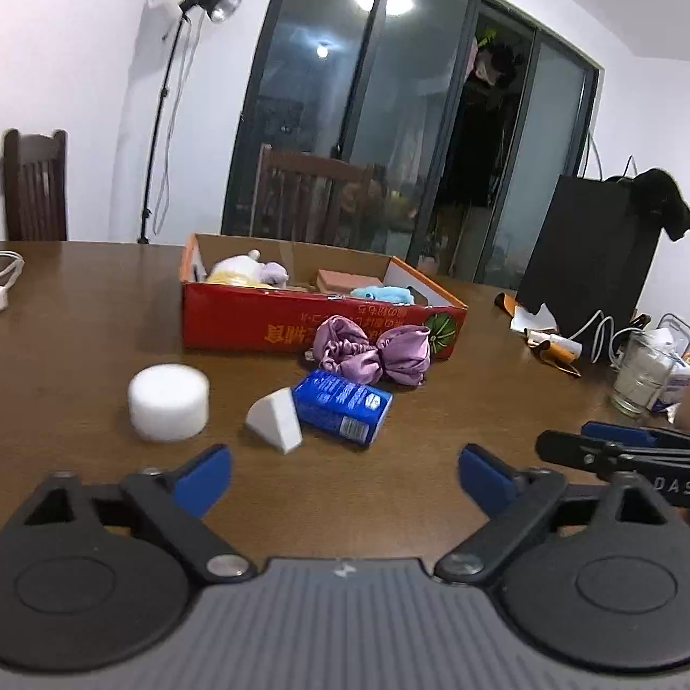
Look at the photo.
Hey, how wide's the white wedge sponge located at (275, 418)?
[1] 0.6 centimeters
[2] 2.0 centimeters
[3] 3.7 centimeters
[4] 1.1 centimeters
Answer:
[3] 3.7 centimeters
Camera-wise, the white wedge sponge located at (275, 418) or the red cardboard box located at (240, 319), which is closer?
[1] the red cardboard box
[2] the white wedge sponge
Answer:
[2] the white wedge sponge
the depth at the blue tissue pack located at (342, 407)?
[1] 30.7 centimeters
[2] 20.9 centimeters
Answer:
[1] 30.7 centimeters
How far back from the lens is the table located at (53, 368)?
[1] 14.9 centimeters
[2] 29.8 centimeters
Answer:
[2] 29.8 centimeters
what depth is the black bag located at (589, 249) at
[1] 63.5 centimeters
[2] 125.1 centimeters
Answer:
[1] 63.5 centimeters
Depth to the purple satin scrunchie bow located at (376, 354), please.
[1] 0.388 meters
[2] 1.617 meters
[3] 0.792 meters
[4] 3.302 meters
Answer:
[1] 0.388 meters
